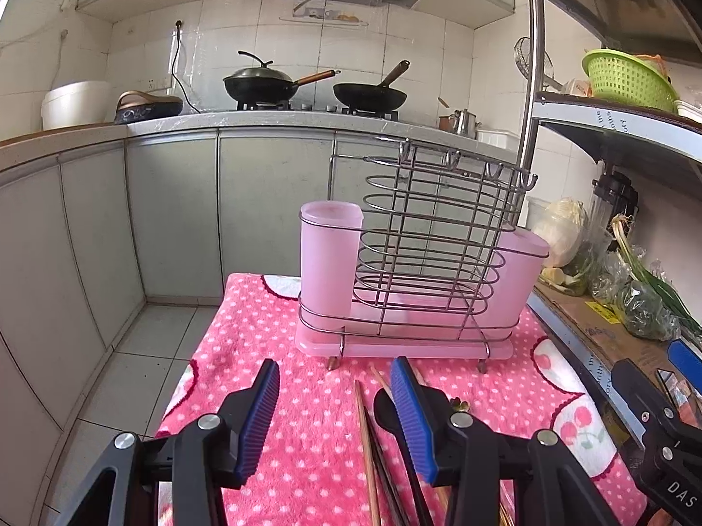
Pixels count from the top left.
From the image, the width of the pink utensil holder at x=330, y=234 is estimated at 5.4 centimetres.
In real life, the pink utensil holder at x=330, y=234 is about 13.4 centimetres long.
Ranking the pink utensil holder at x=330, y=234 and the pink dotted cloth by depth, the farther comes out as the pink utensil holder.
